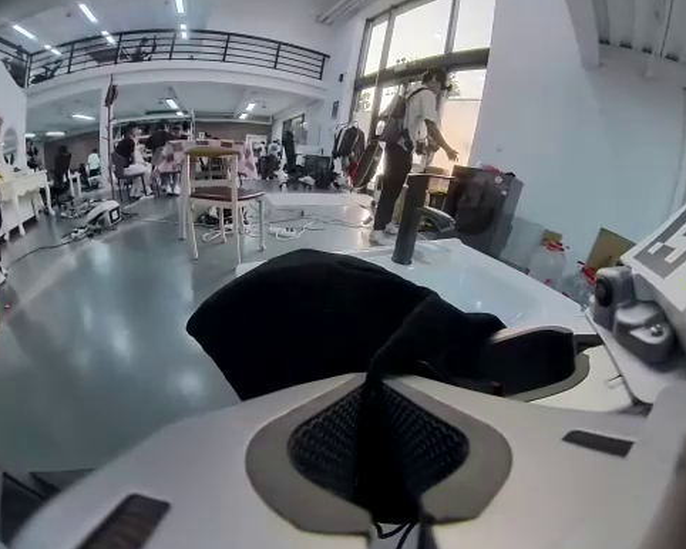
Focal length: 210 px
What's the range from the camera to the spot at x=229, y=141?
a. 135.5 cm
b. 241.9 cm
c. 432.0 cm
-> a. 135.5 cm
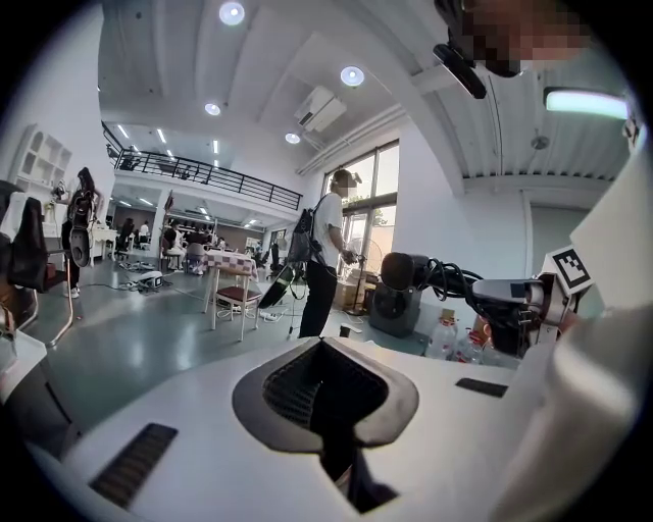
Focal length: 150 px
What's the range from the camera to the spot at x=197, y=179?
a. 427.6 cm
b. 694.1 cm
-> a. 427.6 cm
